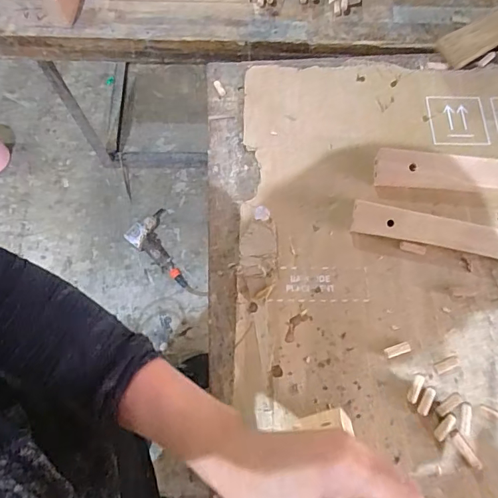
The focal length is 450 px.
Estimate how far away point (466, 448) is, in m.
0.47
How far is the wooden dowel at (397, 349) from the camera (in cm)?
51.4
